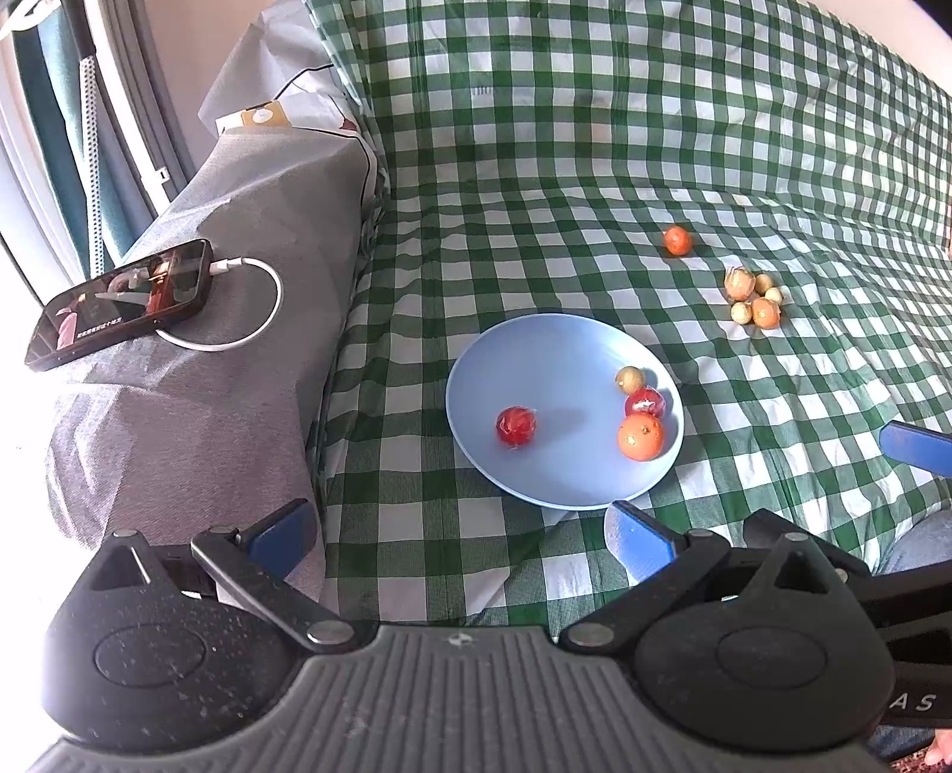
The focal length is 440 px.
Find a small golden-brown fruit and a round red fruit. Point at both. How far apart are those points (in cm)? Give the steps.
Small golden-brown fruit: at (629, 379), depth ≈ 35.3 cm
Round red fruit: at (517, 422), depth ≈ 32.3 cm
Offset across the image ≈ 10.5 cm
Depth offset = 35.3 - 32.3 = 3.0 cm
Distance = sqrt(offset across the image^2 + depth offset^2) = sqrt(10.5^2 + 3.0^2) = 10.9 cm
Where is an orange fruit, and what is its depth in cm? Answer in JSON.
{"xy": [639, 433], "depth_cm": 31.2}
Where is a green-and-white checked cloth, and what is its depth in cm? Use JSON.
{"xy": [543, 135], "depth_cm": 56.4}
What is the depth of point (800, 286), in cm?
45.5
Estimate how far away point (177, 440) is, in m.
0.197
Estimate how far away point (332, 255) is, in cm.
38.6
